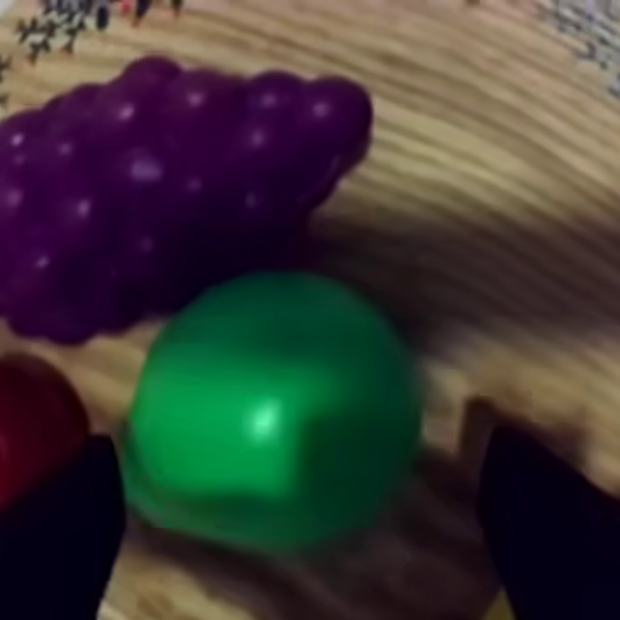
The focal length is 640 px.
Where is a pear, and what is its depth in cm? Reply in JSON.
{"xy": [271, 411], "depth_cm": 12.5}
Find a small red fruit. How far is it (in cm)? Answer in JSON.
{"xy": [2, 432], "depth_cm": 17.3}
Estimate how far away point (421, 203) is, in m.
0.175
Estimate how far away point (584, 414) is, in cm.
16.9
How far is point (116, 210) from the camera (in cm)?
14.4
